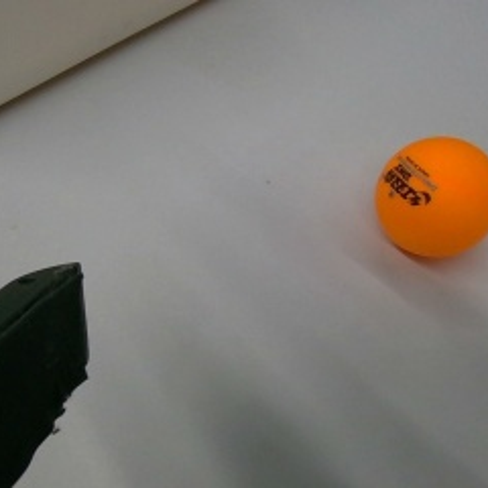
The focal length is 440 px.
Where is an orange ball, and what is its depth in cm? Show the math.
Pixel: (438, 196)
Edges: (412, 143), (464, 248)
Span in the image = sqrt((464 - 412)^2 + (248 - 143)^2) = 117 px
Physical span ≈ 3.7 cm
Depth = focal length * physical span / span in the image = 440 * 3.7 / 117 = 13.9 cm
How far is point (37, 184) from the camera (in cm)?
19.2
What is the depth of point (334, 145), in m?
0.192
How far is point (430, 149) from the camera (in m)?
0.139
